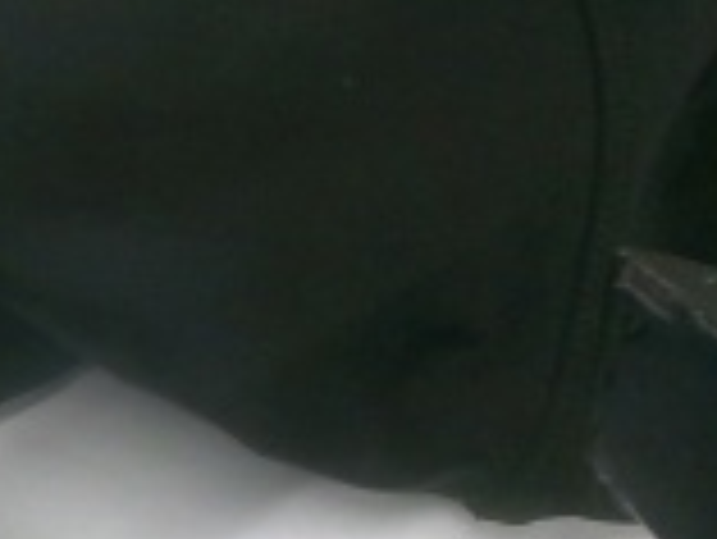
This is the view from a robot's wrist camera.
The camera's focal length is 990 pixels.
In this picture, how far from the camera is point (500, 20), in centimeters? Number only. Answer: 17.9
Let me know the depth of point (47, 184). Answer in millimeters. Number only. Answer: 122
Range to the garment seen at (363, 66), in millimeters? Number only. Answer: 165
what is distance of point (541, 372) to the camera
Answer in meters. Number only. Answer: 0.132
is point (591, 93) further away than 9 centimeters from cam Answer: Yes.
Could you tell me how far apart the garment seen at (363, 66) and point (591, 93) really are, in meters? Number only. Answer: 0.038
